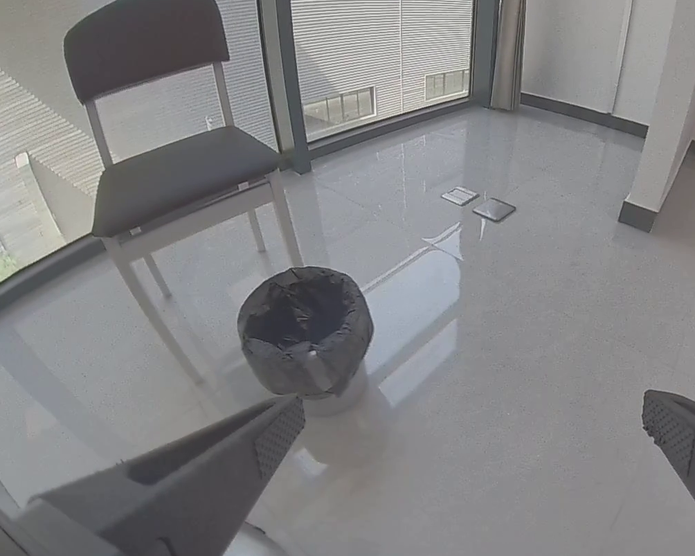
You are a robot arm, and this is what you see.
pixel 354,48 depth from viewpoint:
162.3 centimeters
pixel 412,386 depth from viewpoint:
78.0 centimeters
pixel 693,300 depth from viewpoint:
72.3 centimeters
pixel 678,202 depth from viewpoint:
107.3 centimeters
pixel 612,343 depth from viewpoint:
72.0 centimeters
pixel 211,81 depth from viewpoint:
136.0 centimeters
